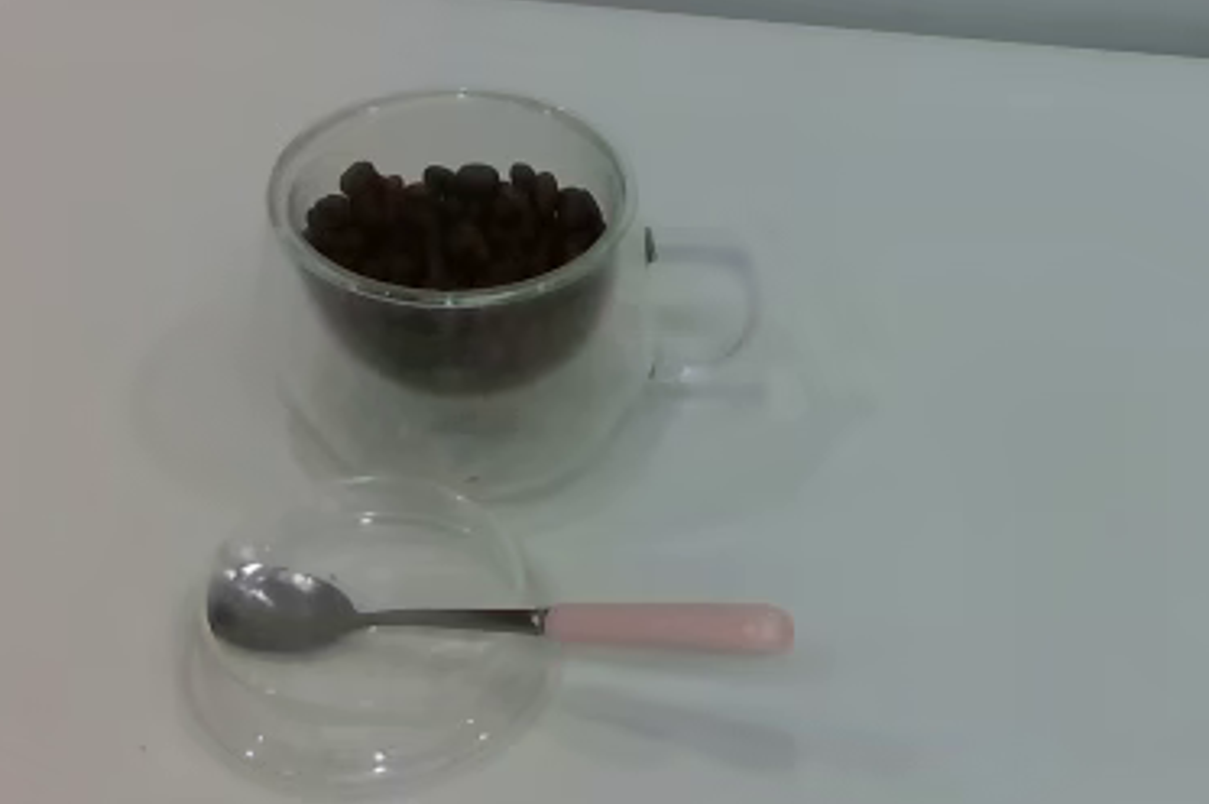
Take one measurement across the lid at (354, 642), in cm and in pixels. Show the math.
Physical span: about 8.2 cm
Opposite edges: (199, 709), (526, 569)
Span in pixels = sqrt((526 - 199)^2 + (709 - 569)^2) = 356 px
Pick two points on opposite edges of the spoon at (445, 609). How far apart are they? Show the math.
Physical span: about 13.6 cm
Opposite edges: (209, 609), (782, 609)
Span in pixels = 782 - 209 = 573 px
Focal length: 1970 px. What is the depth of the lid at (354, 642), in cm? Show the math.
Depth = focal length * physical span / span in pixels = 1970 * 8.2 / 356 = 45.4 cm
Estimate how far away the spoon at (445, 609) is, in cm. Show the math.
Depth = focal length * physical span / span in pixels = 1970 * 13.6 / 573 = 46.8 cm
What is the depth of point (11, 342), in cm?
52.2
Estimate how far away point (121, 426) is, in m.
0.505
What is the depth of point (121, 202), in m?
0.564
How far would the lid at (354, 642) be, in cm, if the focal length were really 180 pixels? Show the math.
Depth = focal length * physical span / span in pixels = 180 * 8.2 / 356 = 4.1 cm
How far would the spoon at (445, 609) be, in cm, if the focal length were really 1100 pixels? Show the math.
Depth = focal length * physical span / span in pixels = 1100 * 13.6 / 573 = 26.1 cm
